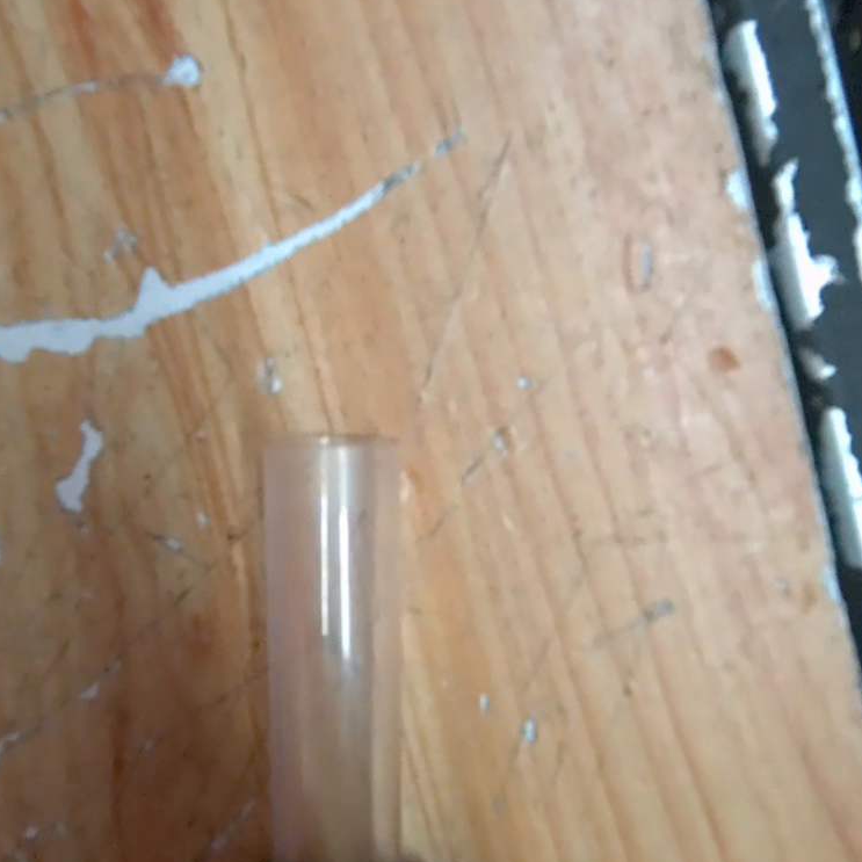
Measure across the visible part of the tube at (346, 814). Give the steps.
Real span ≈ 1.5 cm
Edge pixels: (272, 815), (398, 814)
Span in the image = √((398 − 272)² + (815 − 814)²) = 126 px
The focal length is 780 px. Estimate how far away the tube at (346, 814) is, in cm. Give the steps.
Distance from the camera = focal length × real span / span in the image = 780 × 1.5 / 126 = 9.3 cm
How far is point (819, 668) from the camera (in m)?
0.09
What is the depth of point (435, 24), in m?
0.09
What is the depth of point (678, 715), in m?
0.09
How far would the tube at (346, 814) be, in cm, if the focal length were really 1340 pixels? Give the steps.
Distance from the camera = focal length × real span / span in the image = 1340 × 1.5 / 126 = 16.0 cm
